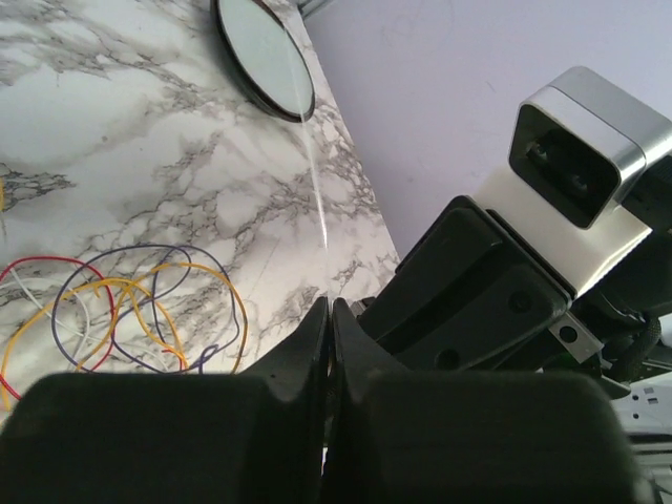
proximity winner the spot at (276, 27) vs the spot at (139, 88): the spot at (139, 88)
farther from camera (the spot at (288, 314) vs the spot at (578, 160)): the spot at (288, 314)
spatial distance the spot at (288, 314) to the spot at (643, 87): 658 mm
